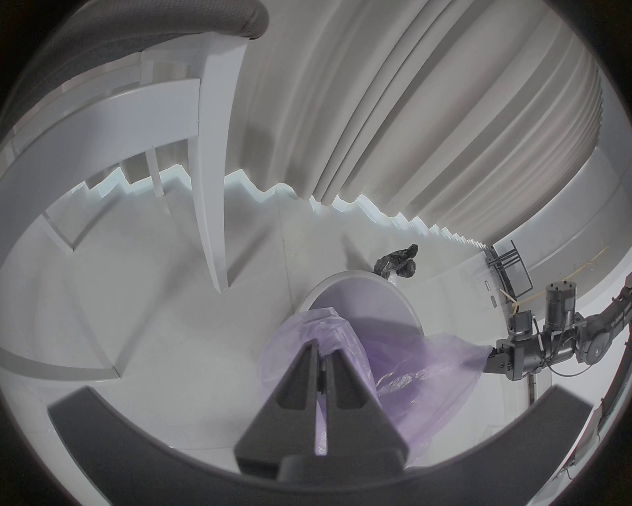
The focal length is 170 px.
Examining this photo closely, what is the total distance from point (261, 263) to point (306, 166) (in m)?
0.328

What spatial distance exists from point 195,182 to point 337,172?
470 mm

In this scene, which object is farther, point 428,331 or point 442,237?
point 442,237

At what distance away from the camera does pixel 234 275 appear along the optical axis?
397 millimetres

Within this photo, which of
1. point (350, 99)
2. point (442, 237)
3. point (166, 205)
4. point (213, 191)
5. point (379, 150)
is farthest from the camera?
point (442, 237)

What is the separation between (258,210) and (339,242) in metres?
0.301

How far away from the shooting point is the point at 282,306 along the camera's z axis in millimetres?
408

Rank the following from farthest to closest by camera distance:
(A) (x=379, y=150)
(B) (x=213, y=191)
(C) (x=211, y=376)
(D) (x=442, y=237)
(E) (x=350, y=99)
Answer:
(D) (x=442, y=237) > (A) (x=379, y=150) > (E) (x=350, y=99) > (C) (x=211, y=376) > (B) (x=213, y=191)

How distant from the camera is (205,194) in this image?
0.461 ft

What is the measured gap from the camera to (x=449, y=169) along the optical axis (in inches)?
23.49

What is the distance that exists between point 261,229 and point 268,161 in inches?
7.97

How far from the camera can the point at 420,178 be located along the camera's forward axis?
601 millimetres

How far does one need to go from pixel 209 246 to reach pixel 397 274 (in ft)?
1.614

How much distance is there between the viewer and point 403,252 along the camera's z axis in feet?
1.549

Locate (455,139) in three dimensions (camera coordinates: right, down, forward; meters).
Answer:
(0.517, -0.420, 0.436)

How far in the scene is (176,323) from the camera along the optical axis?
0.933 ft

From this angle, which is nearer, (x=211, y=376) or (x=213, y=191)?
(x=213, y=191)

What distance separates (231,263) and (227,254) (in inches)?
1.04

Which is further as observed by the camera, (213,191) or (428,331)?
(428,331)

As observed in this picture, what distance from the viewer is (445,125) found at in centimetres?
42.9

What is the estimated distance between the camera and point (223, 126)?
0.099 meters

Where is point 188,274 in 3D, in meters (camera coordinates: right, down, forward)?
(-0.302, 0.049, 0.347)

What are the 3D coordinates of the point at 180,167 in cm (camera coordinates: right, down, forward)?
(-47.5, -30.3, 46.2)
